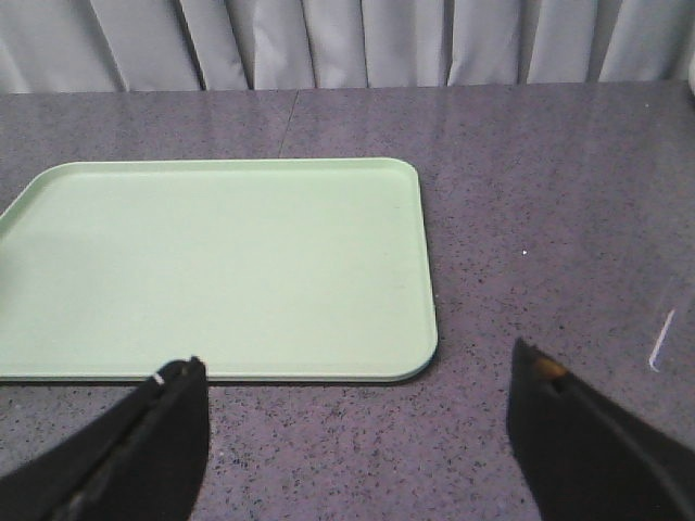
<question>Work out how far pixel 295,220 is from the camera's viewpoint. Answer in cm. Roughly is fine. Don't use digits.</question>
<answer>Forty-eight centimetres</answer>
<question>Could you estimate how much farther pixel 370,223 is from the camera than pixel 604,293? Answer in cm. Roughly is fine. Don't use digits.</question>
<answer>Seven centimetres</answer>
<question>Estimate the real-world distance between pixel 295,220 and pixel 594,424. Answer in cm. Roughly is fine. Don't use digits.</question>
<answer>Forty-one centimetres</answer>
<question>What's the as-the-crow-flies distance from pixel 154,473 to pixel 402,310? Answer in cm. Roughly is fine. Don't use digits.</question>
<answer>Thirty-one centimetres</answer>
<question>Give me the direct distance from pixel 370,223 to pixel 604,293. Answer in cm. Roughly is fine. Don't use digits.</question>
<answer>Nineteen centimetres</answer>
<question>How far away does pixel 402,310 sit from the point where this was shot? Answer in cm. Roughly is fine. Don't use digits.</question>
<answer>Thirty-nine centimetres</answer>
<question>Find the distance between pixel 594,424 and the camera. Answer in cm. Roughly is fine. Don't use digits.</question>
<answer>Eight centimetres</answer>
